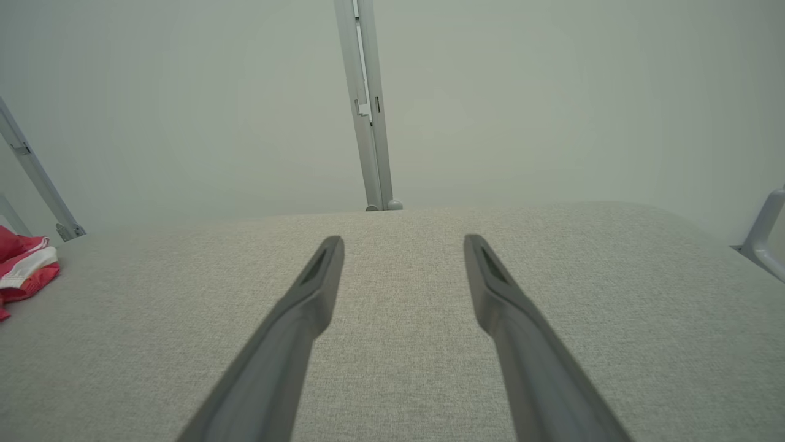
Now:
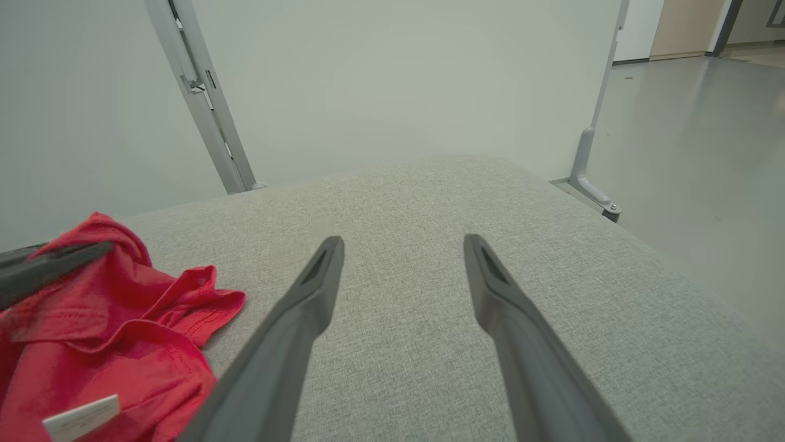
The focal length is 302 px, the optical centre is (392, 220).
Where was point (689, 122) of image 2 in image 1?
out of view
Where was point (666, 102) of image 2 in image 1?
out of view
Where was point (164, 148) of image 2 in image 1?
[327, 159]
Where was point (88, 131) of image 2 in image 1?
[275, 138]
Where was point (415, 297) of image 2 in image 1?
[603, 364]
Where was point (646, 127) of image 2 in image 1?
out of view
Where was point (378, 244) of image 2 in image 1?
[550, 294]
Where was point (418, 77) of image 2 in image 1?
[575, 114]
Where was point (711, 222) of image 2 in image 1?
out of view
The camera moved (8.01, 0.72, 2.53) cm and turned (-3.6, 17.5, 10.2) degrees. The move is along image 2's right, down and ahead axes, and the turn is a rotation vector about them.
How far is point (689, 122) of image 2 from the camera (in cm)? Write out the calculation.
In image 1: out of view, so can't triangulate
Depth ~ 204.8 cm
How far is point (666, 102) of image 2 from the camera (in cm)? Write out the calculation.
In image 1: out of view, so can't triangulate
Depth ~ 246.5 cm
